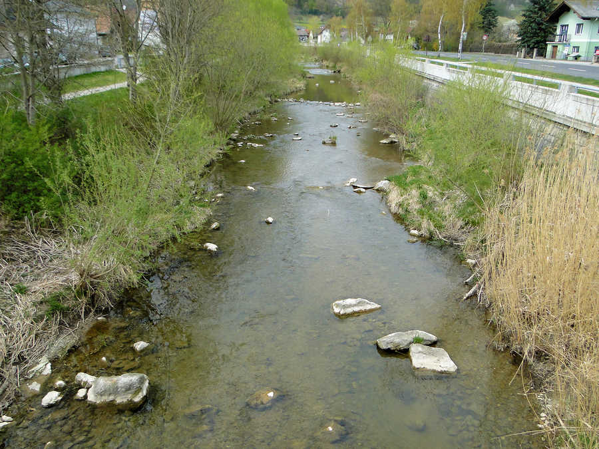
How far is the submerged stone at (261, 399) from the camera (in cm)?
492.6
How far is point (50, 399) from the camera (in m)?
4.73
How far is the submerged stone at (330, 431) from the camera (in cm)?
449.6
